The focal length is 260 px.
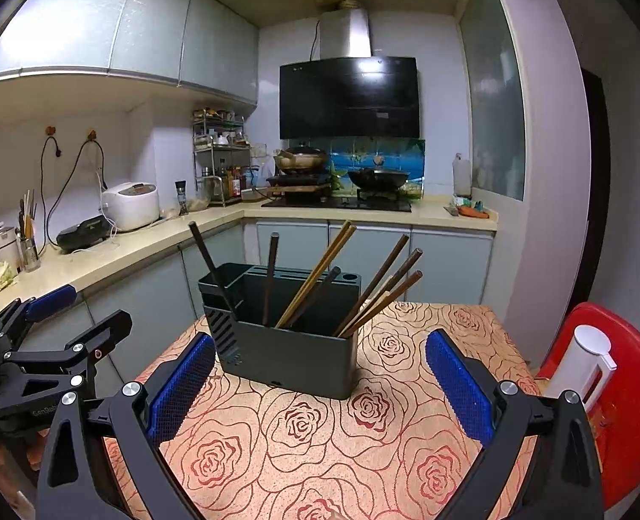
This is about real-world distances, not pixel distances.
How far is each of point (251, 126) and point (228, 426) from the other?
183.0cm

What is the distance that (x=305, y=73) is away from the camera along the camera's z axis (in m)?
1.317

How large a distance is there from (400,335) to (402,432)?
0.717ft

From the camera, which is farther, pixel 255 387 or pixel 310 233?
pixel 310 233

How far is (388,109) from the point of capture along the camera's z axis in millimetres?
1285

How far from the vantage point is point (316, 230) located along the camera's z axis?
3.890 ft

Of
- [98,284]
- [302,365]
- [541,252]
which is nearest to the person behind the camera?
[302,365]

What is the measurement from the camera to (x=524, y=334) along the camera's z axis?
0.777 m

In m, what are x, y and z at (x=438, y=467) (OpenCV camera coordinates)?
(0.137, 0.239, 0.208)

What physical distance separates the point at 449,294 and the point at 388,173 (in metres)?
0.635

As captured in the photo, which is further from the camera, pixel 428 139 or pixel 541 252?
pixel 428 139

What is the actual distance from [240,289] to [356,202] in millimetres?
1063

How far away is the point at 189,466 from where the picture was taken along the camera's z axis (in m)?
0.209

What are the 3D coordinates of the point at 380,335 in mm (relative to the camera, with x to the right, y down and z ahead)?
(114, 141, 471)

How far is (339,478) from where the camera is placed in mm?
213

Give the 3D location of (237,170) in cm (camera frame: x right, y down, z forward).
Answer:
(-53.7, -57.9, 157.2)

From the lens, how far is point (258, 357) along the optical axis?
0.340m

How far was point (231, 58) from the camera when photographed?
119.6cm

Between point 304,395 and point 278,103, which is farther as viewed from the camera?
point 278,103

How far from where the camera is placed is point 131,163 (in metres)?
1.101

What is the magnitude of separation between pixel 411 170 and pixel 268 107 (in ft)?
3.452

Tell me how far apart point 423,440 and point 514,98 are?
1084 mm

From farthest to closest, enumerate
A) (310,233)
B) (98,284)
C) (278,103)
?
(278,103), (310,233), (98,284)
